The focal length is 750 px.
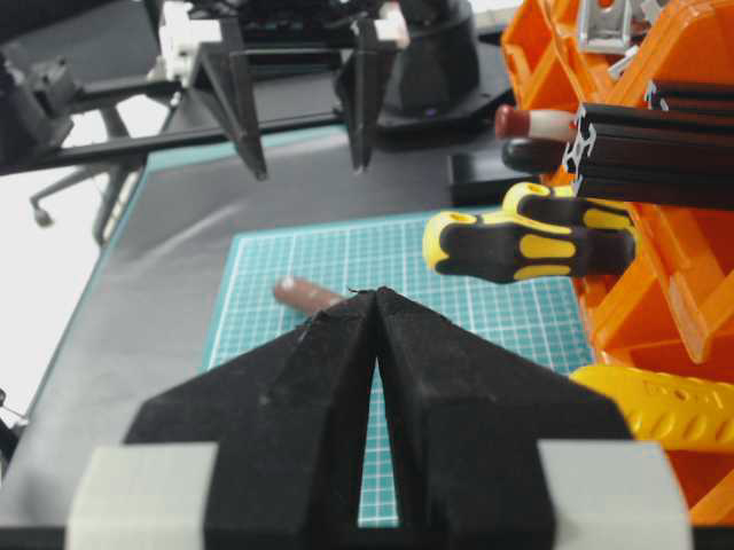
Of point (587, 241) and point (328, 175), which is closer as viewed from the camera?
point (587, 241)

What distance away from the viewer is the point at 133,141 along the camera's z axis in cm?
76.8

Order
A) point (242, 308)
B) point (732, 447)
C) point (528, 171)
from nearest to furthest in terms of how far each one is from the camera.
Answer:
point (732, 447)
point (528, 171)
point (242, 308)

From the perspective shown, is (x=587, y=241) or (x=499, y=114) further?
(x=499, y=114)

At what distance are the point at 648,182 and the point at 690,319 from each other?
0.124 ft

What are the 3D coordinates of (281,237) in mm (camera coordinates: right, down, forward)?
(-66, -39, 605)

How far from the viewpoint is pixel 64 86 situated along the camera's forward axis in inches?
33.73

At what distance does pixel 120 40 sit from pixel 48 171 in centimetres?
109.8

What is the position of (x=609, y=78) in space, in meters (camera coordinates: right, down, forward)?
(0.085, -0.071, 0.256)

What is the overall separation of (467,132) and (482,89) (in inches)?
2.08

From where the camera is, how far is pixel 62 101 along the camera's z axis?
0.844 metres

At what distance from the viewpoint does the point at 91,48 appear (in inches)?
68.43

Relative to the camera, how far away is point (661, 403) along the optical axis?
0.246 m

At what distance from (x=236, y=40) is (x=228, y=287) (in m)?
0.257

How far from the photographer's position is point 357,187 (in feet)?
2.118

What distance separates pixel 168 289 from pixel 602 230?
14.52 inches

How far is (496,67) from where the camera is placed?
2.419ft

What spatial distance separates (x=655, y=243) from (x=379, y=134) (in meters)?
0.518

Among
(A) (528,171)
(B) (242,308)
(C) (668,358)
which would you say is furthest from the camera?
(B) (242,308)

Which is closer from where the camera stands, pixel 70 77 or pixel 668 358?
pixel 668 358

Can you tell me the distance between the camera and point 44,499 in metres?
0.450

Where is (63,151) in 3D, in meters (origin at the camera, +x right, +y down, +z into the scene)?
(-0.313, -0.141, 0.779)

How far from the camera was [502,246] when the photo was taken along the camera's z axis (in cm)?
30.0
